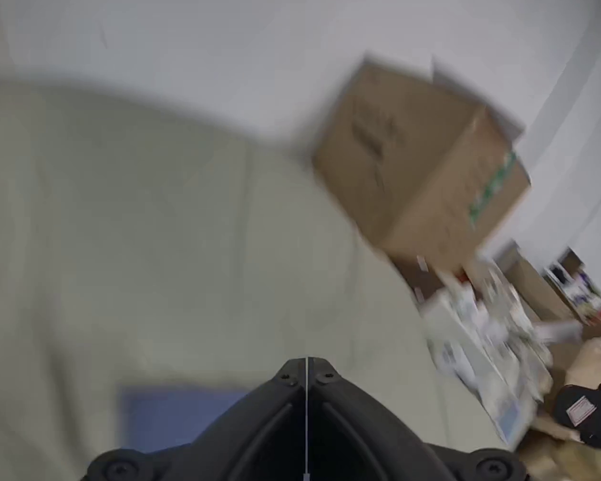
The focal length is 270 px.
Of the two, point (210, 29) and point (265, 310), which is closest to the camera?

point (265, 310)

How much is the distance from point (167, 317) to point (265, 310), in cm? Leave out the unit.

14.1

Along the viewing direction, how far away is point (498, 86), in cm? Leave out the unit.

114.9

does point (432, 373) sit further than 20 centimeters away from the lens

Yes.

